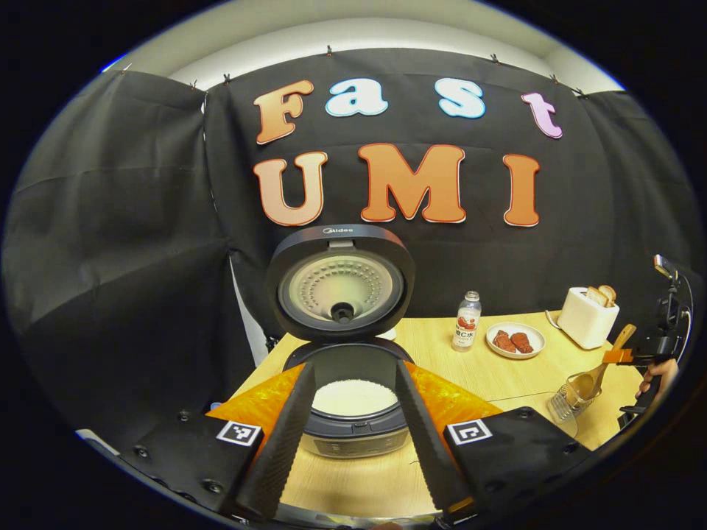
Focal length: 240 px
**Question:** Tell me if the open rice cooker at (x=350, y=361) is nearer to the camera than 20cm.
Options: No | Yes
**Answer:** No

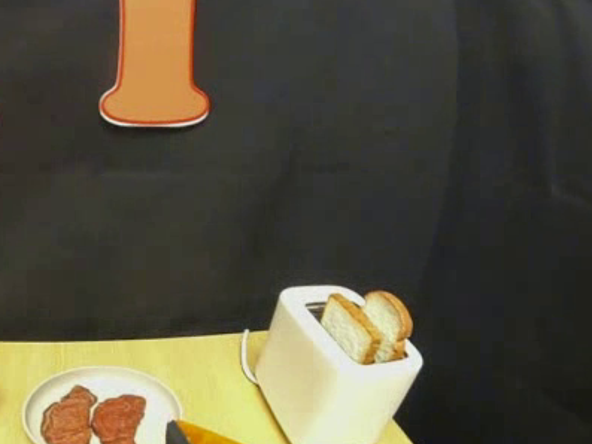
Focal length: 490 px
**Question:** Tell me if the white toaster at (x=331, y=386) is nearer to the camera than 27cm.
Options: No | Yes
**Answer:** No

